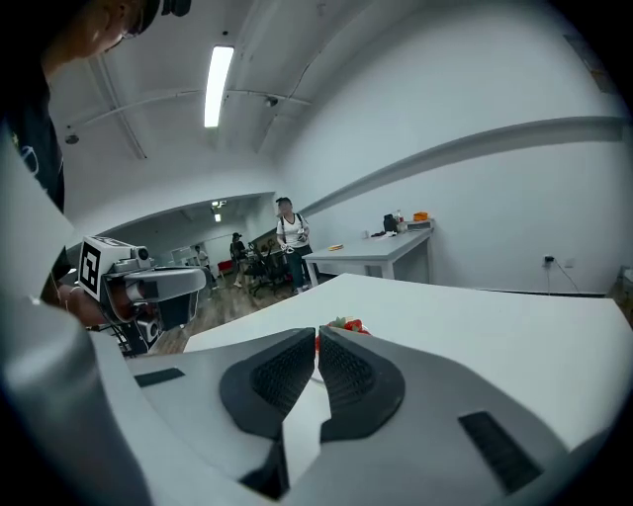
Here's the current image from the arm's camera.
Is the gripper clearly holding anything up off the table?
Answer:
No, it isn't clearly holding anything up, though a small red object is just beyond its fingertips.
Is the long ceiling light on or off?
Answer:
On
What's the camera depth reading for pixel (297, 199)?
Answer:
~2.88 m
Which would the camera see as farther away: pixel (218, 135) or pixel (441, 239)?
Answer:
pixel (218, 135)
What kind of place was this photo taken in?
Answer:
It was taken in an indoor room with white walls, white tables and a wood-look floor.
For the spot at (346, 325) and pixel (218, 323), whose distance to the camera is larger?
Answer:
pixel (218, 323)
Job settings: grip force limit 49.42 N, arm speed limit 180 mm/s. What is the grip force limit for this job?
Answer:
The grip force limit is 49.42 N.
